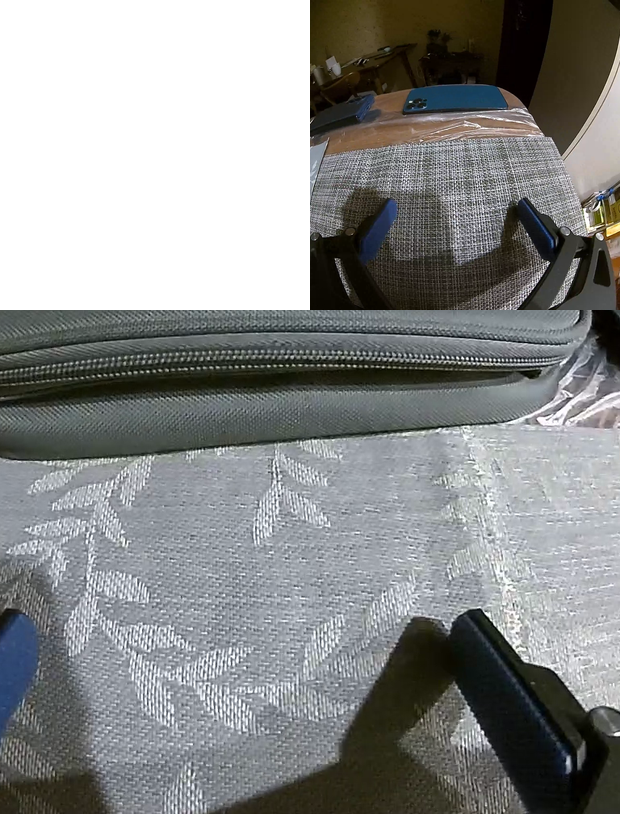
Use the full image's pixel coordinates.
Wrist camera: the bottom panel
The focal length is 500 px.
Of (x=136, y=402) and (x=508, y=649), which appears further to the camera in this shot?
(x=136, y=402)

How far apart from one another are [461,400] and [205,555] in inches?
3.56

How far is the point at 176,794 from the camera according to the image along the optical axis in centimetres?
9.9

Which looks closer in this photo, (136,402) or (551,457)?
(136,402)

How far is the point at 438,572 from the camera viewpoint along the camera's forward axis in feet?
0.43

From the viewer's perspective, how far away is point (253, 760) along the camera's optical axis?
0.10 meters

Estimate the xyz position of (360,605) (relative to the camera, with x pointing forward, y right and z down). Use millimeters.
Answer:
(125, 13, 11)

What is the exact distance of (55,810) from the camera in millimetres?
92

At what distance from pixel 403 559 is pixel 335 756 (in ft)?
0.18

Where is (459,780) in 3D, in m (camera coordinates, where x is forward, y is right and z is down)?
(0.108, 0.037, 0.053)

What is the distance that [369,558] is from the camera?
5.15 inches

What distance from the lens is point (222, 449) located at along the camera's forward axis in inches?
5.54

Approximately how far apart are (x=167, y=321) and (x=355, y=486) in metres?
0.07

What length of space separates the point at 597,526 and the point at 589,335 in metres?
0.11

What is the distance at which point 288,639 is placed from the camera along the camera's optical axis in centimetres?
11.9

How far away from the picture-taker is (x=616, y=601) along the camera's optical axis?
0.438 feet

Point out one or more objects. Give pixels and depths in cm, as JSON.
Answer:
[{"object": "leaf-patterned placemat", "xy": [246, 539], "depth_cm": 12.9}, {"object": "grey zipped pouch", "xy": [253, 320], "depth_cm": 11.2}]

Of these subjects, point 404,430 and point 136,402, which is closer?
point 136,402
